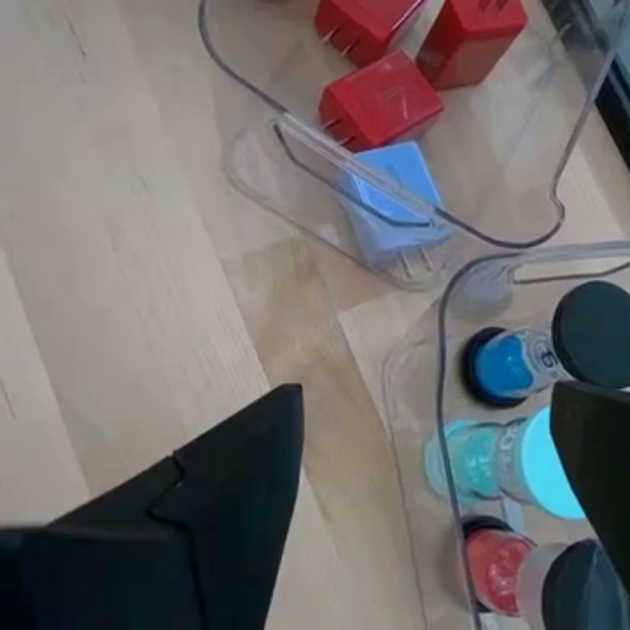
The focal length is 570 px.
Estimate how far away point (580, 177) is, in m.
0.387
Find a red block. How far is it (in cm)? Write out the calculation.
Position in the image: (380, 105)
Opposite edges: (360, 70), (396, 140)
Apparent span = √((396 − 360)² + (140 − 70)²) = 79 px
Physical span ≈ 4.5 cm
Depth = focal length × physical span ÷ apparent span = 570 × 4.5 ÷ 79 = 32.5 cm
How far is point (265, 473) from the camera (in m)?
0.081
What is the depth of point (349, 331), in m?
0.311
